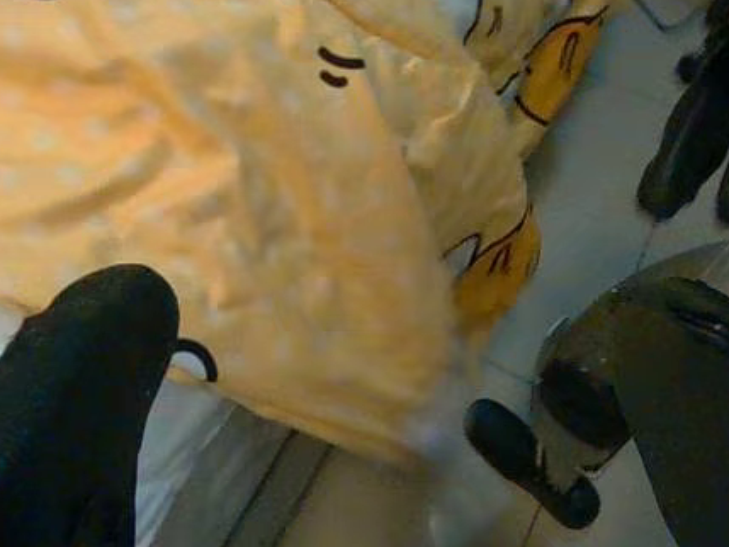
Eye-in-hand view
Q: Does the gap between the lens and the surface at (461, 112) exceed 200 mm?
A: Yes
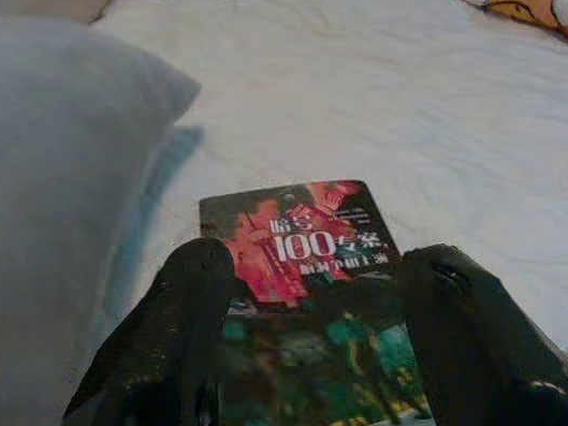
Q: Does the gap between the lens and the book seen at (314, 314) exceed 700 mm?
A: No
